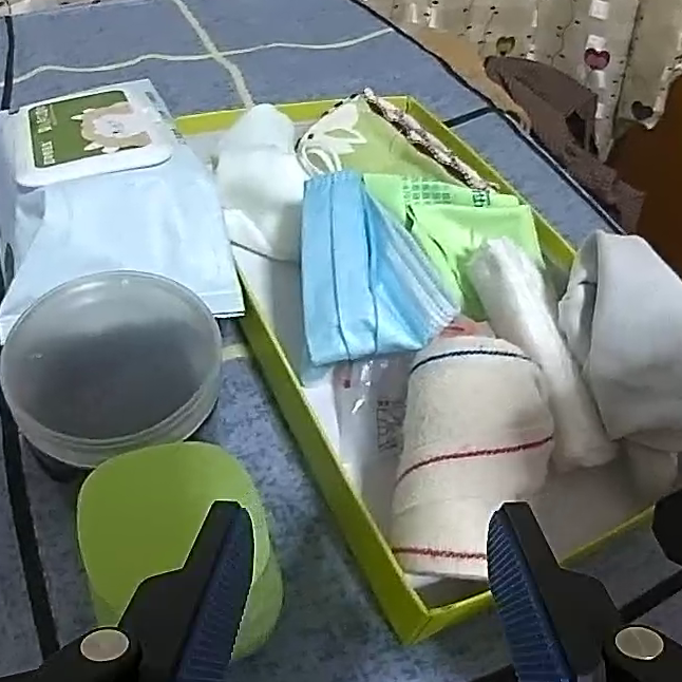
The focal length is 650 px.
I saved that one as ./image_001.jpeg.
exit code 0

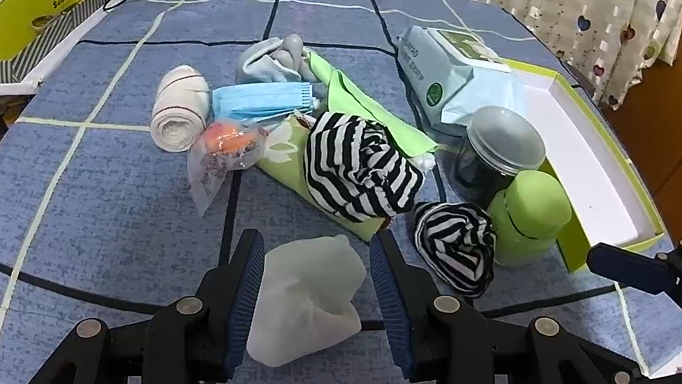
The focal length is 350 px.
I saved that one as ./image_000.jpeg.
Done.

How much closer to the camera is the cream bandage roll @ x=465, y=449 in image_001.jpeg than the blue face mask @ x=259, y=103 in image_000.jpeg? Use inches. 3.2
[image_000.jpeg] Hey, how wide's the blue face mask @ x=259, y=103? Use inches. 1.3
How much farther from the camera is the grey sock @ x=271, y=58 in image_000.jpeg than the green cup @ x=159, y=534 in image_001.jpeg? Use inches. 5.0
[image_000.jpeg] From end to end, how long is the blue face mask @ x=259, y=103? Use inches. 3.4
